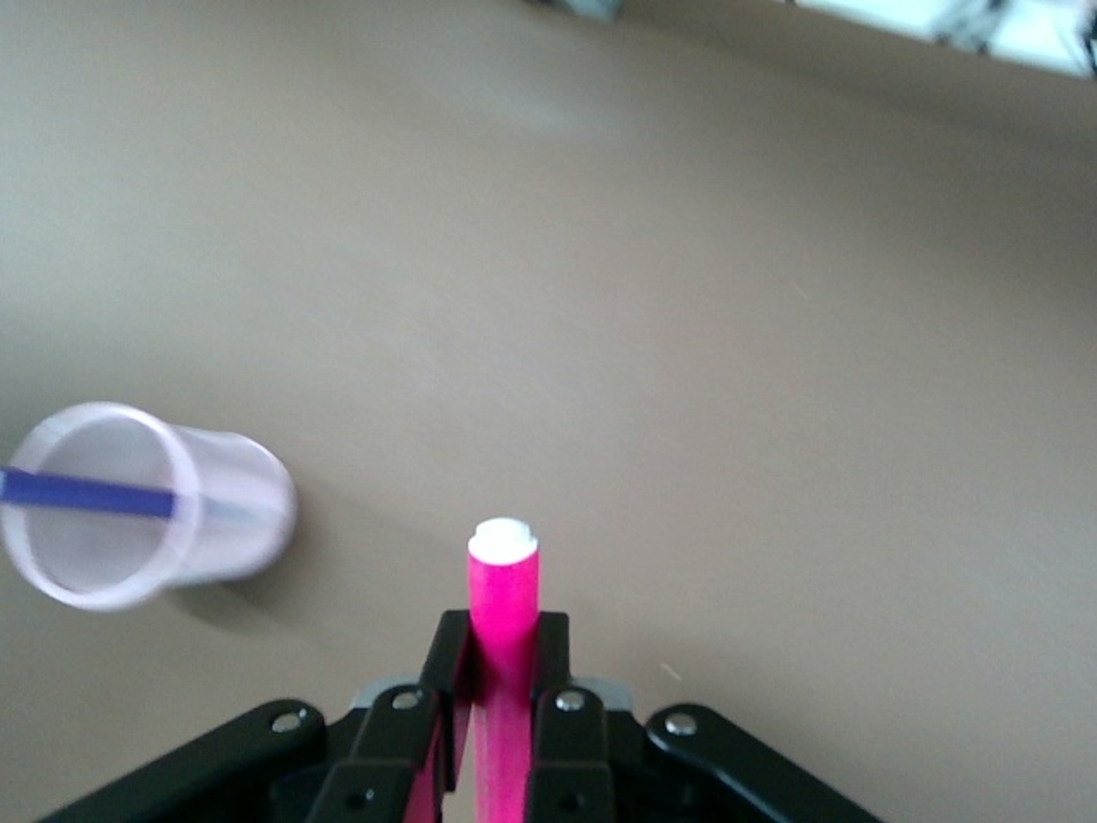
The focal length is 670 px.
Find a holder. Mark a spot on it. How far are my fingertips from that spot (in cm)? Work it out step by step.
Where the fingertips would meet: pixel (509, 655), depth ≈ 16.4 cm
Holder: pixel (240, 498), depth ≈ 33.6 cm
Forward = object depth − fingertip depth = 33.6 − 16.4 = 17.2 cm
Right of the fingertips ≈ -14.8 cm
Down from the fingertips ≈ -1.7 cm
Total distance = √(forward² + right² + down²) = √(17.2² + (-14.8)² + (-1.7)²) = 22.8 cm
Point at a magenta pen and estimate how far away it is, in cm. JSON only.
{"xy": [504, 600], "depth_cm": 13.8}
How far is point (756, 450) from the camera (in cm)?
36.3
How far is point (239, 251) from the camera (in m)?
0.416
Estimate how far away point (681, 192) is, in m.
0.391
